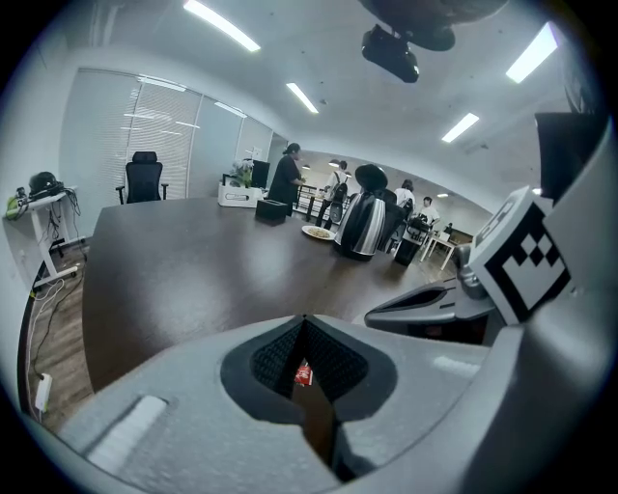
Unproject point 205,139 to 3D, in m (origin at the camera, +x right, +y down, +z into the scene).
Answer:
(-1.902, -2.002, 2.088)

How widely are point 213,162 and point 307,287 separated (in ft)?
11.148

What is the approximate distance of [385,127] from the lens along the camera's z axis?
305.0 centimetres

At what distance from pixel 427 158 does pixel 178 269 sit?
16.402ft

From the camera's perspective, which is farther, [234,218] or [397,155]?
[397,155]

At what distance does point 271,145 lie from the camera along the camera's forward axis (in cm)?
405.1

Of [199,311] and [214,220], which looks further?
[214,220]

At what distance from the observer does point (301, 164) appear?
5016 millimetres

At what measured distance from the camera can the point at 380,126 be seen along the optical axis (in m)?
3.094

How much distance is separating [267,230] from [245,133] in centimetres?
364.3

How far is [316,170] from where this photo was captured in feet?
16.023

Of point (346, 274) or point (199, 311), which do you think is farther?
point (346, 274)

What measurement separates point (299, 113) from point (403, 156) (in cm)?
345.0

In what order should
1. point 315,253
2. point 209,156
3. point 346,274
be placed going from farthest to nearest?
point 209,156
point 315,253
point 346,274

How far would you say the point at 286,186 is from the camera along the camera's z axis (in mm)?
2059

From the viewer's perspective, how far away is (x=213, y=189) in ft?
9.014

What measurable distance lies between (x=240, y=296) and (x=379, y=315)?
19.6 cm

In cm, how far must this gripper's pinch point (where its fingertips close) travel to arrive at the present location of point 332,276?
23.1

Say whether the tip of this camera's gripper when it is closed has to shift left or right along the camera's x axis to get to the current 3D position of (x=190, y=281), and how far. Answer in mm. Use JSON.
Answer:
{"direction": "left", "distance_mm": 200}

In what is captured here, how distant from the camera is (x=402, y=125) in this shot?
111.61 inches

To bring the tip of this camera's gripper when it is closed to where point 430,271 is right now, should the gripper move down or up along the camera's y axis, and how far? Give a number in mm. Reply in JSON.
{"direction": "down", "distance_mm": 581}

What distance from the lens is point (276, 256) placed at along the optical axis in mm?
359

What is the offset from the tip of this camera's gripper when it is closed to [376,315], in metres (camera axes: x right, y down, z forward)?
(0.068, 0.023, 0.028)

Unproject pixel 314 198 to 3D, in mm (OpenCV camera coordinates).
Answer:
(243, -1256, 3848)

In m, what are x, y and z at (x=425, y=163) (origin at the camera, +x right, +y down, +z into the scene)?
(3.227, -2.181, 2.966)

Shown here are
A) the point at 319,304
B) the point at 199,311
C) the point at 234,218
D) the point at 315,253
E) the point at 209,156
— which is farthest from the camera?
the point at 209,156

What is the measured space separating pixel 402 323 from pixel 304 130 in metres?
5.358
